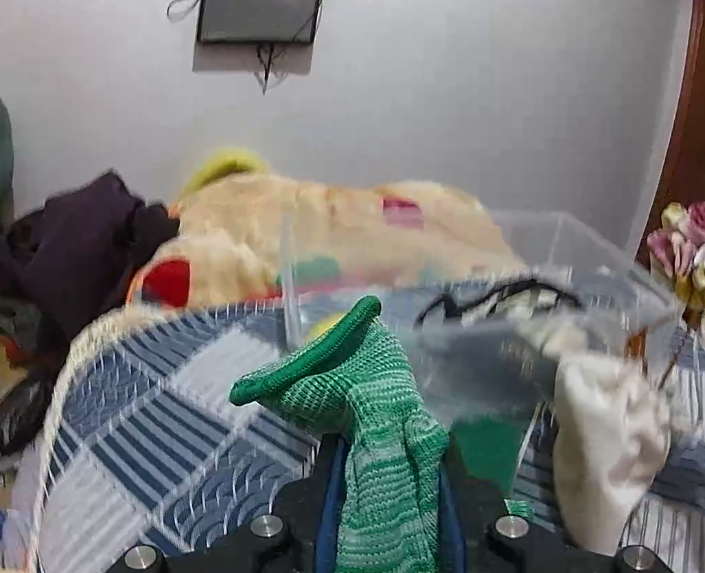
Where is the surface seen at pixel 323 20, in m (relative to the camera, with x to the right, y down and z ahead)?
(-0.122, -0.946, 1.285)

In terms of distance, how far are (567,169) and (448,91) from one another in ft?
2.378

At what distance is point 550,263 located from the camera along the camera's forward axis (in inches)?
14.65

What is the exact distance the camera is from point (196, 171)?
143.5cm

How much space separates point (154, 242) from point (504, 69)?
1.505m

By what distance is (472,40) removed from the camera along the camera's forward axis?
141.4 cm

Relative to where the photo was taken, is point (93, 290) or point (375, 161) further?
point (375, 161)

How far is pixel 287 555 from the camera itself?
70 mm

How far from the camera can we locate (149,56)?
3.908 ft

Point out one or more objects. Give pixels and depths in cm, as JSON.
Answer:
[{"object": "pouch", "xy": [611, 446], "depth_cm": 14.6}, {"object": "green sponge", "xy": [487, 453], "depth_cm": 17.9}, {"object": "blue patterned cloth", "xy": [171, 419], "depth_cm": 23.3}, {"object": "box", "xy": [570, 261], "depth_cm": 34.3}, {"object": "green knitted glove", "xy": [384, 446], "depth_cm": 9.9}]

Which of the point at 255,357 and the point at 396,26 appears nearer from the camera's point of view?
the point at 255,357

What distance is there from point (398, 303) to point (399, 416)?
0.789 feet

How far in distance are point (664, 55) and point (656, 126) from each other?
0.428 meters

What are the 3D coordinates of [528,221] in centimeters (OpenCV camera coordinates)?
(15.5, -6.1, 35.2)

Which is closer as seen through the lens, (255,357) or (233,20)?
(255,357)

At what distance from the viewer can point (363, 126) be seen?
4.945 feet

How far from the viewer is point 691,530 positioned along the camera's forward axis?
0.484 feet

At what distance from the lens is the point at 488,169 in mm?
1699
